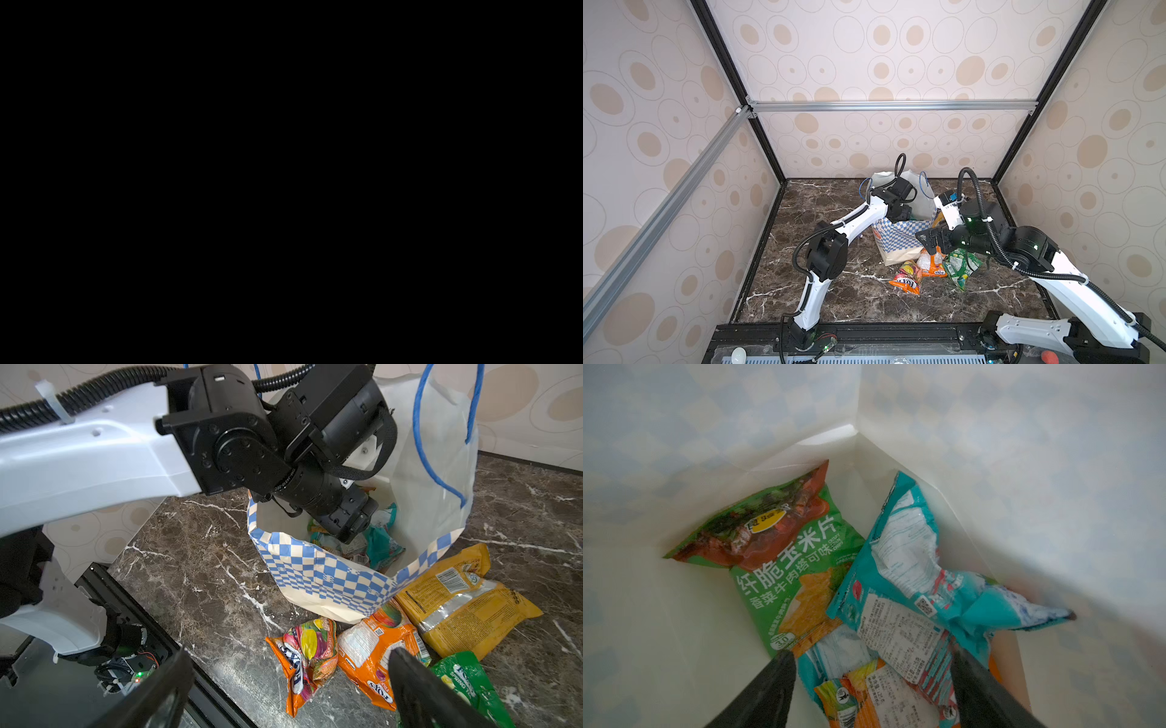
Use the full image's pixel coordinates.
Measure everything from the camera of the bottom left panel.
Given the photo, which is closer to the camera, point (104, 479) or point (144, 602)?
point (104, 479)

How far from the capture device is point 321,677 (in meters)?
0.332

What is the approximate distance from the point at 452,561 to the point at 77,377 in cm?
85.2

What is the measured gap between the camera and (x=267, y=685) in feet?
1.271

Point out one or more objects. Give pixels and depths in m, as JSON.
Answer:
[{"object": "paper bag", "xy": [331, 577], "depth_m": 0.232}, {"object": "veined brown marble table", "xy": [205, 569], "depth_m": 0.518}, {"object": "yellow-orange packet", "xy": [464, 603], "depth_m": 0.342}, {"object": "fruit-print packet", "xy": [309, 647], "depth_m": 0.338}]

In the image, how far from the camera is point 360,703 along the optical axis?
1.138 feet

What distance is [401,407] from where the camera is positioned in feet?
0.962

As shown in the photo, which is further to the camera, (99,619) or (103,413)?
(99,619)

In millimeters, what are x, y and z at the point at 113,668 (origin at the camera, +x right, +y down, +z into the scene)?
(-390, 255, 448)

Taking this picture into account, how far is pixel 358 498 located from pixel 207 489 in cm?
18.5

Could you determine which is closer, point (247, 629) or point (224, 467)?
point (224, 467)

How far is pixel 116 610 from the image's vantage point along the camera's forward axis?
51.3 cm

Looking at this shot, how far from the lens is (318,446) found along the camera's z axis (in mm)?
170

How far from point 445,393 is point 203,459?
0.280m

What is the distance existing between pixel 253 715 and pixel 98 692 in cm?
36.7

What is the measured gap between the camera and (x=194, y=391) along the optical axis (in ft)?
0.462

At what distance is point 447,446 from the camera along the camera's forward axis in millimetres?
243

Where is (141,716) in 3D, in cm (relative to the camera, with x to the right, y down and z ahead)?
(-4.7, 5.1, 6.5)
